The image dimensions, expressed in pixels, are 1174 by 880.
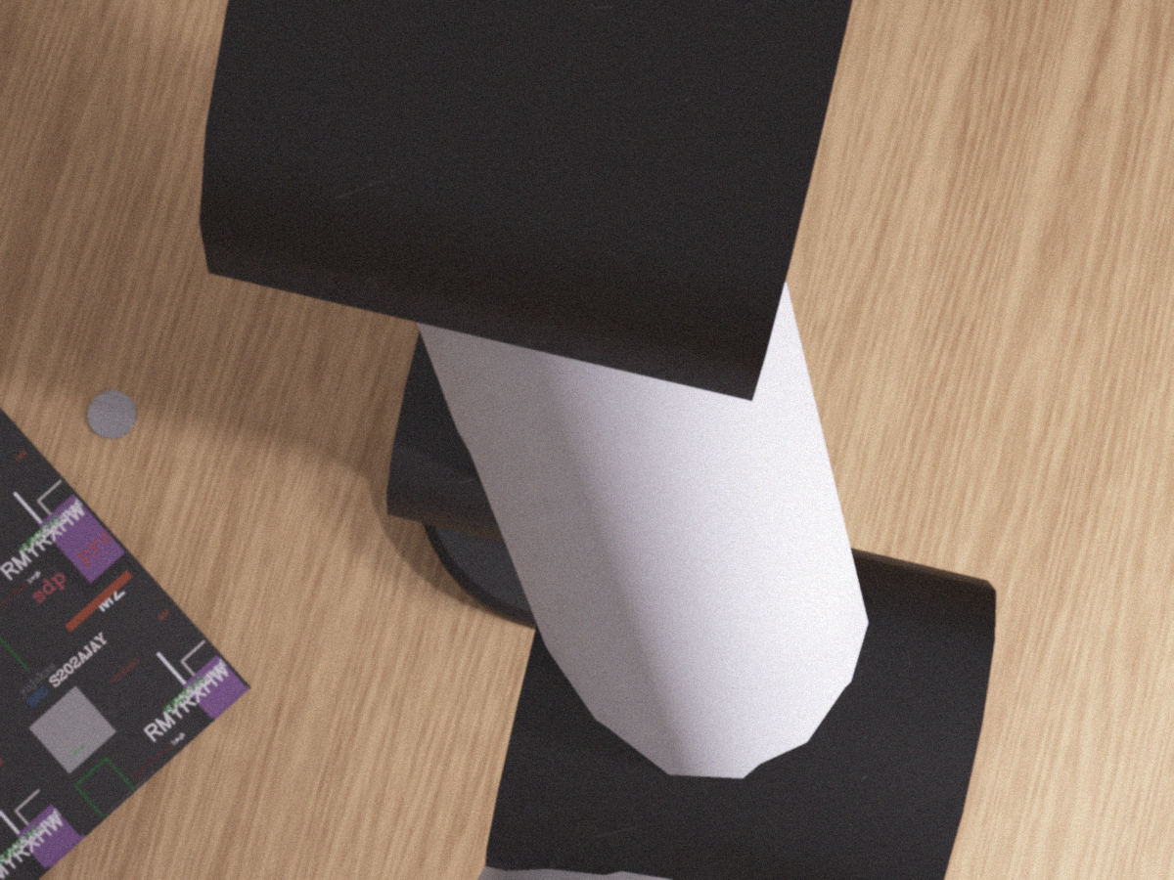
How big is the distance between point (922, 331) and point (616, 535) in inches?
21.83

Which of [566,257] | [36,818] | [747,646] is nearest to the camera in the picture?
[566,257]

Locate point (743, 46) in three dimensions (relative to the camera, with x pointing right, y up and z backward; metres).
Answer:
(0.024, 0.061, -0.419)

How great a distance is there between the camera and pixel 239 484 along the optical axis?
1030 millimetres

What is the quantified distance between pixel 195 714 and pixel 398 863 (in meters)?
0.094

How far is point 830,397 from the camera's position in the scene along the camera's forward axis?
3.394ft

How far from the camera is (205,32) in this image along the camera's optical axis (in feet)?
3.460

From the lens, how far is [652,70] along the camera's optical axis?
16.48 inches

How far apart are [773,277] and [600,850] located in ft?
0.611

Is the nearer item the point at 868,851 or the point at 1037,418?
the point at 868,851

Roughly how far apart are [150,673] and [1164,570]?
1.252 feet

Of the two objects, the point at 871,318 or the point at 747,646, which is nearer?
the point at 747,646

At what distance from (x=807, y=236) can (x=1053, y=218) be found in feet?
0.310

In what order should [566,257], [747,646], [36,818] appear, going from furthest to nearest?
[36,818], [747,646], [566,257]

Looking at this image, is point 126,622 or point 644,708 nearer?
point 644,708

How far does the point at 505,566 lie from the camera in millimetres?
991

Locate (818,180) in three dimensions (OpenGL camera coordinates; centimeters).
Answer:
(8.9, 10.0, -104.6)

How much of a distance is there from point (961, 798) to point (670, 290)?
0.171 m

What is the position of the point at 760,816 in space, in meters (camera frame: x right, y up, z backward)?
(0.036, -0.078, -0.560)

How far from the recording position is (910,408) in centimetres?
103.4

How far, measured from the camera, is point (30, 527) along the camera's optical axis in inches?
40.02

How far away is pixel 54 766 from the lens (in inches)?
39.53

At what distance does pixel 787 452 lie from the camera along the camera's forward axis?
505mm
